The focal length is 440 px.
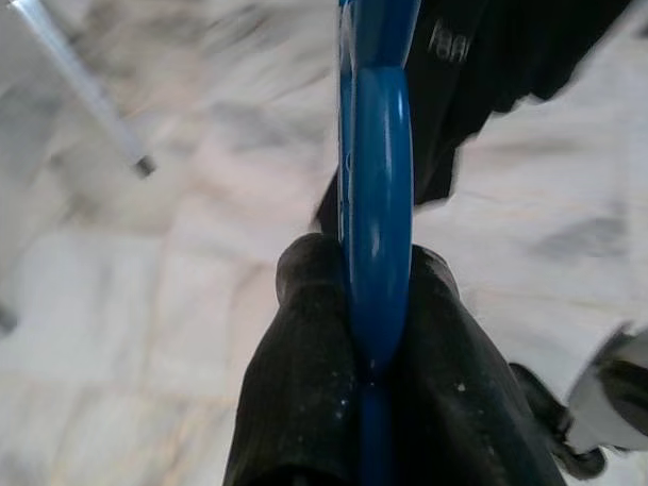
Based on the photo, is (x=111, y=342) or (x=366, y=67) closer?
(x=366, y=67)

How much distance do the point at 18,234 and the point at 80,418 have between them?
0.40 metres

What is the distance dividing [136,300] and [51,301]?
0.550 ft

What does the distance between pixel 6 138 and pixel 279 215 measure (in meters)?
0.64

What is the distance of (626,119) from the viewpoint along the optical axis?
918 millimetres

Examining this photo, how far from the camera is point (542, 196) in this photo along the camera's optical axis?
866mm

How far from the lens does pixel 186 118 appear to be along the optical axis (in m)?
0.95

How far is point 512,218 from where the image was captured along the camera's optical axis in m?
0.85

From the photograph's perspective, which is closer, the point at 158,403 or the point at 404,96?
the point at 404,96

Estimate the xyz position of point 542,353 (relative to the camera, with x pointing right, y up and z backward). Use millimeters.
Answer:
(381, -194, -752)

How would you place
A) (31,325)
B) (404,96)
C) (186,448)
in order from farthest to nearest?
1. (31,325)
2. (186,448)
3. (404,96)

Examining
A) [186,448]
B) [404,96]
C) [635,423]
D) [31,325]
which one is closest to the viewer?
[404,96]

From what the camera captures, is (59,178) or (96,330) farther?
(59,178)

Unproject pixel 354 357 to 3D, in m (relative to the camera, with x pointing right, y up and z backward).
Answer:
(0.005, -0.017, -0.066)

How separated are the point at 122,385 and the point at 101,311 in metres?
0.15

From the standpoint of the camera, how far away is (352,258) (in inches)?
2.56

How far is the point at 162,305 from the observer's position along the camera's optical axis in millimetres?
810

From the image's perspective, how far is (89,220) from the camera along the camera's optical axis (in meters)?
0.88

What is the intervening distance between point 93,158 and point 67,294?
295 millimetres

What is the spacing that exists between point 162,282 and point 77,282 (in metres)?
0.17

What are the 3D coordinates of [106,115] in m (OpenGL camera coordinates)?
(-0.414, 0.244, -0.823)

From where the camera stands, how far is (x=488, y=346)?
6.2cm

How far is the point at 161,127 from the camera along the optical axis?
3.110ft
